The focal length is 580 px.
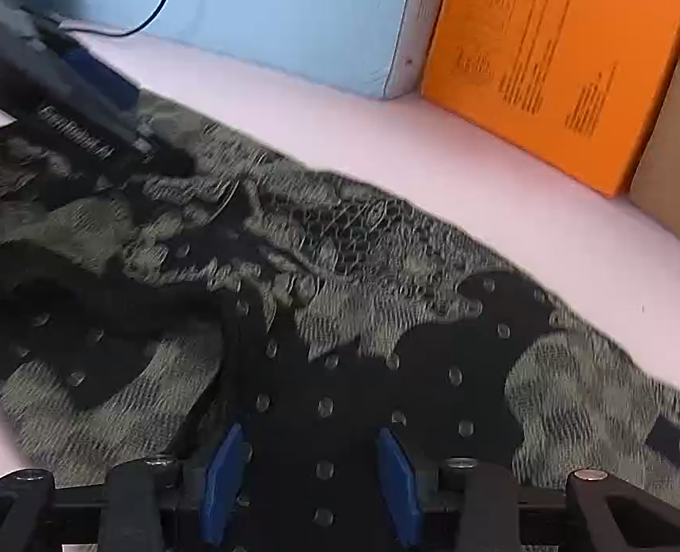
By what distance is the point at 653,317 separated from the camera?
0.923ft

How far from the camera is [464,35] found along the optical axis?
442 millimetres

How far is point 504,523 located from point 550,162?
393mm

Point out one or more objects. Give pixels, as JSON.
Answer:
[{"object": "garment", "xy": [324, 258]}]

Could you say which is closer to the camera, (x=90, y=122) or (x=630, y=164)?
(x=90, y=122)

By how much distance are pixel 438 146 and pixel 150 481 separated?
1.156 feet

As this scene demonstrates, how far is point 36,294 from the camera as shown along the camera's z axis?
188 mm

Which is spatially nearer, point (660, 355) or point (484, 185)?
point (660, 355)

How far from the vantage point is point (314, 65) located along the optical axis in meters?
0.460

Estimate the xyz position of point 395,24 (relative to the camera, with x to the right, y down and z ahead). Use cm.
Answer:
(4.4, -19.0, 41.8)

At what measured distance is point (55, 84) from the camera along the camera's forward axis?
200mm

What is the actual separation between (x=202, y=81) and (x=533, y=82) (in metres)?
0.252

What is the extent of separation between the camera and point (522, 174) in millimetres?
395

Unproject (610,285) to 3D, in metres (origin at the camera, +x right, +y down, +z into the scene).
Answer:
(0.147, 0.004, 0.297)

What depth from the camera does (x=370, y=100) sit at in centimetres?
45.3

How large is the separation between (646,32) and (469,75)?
15.4 cm

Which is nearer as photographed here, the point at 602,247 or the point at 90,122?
the point at 90,122

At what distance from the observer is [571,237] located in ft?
1.092
